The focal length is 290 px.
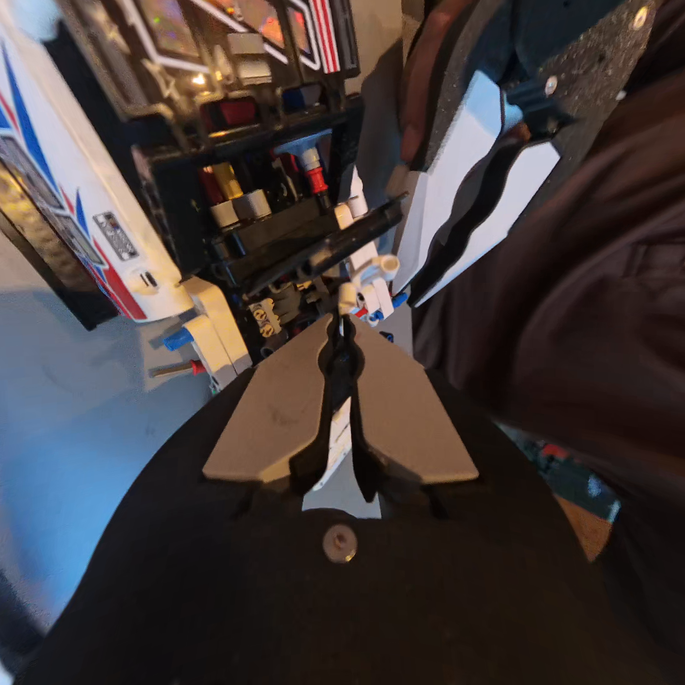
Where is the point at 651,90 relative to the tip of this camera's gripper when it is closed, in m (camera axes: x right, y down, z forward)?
(0.257, -0.195, 0.086)

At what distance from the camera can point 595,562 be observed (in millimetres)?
280

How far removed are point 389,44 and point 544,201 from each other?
141mm

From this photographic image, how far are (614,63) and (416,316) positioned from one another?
0.845ft

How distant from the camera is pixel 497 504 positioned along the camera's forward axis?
2.33 inches

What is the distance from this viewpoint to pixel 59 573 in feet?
0.412

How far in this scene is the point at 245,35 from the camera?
0.069 metres

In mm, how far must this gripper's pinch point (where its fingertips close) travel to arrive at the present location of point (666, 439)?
287

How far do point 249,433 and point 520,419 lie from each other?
0.326 meters

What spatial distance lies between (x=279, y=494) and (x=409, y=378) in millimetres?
50

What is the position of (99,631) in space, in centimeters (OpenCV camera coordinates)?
(-3.4, 4.1, 4.1)

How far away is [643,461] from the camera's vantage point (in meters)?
0.238

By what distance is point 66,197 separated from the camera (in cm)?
7.3

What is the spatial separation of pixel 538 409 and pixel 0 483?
38.1cm

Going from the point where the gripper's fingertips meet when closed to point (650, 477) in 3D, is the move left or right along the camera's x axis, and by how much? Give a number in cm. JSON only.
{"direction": "right", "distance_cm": 25.5}

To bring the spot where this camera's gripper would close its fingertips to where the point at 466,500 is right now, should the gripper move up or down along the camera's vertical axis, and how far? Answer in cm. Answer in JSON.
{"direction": "down", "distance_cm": 4.8}

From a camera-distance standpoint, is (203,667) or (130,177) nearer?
(203,667)

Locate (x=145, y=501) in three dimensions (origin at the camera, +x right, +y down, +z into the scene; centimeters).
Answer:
(-4.1, 3.3, 6.0)

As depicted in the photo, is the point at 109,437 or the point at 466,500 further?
the point at 109,437

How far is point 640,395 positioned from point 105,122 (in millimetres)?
365

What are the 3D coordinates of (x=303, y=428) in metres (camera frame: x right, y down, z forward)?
(-0.010, 0.022, 0.075)

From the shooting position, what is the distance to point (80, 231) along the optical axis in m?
0.079

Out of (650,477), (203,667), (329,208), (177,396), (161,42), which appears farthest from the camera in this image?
(650,477)

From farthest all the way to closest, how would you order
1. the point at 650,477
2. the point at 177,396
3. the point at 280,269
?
the point at 650,477, the point at 177,396, the point at 280,269

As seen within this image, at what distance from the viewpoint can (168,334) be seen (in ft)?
0.441

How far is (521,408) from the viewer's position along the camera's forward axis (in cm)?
30.8

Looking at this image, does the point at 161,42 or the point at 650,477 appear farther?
the point at 650,477
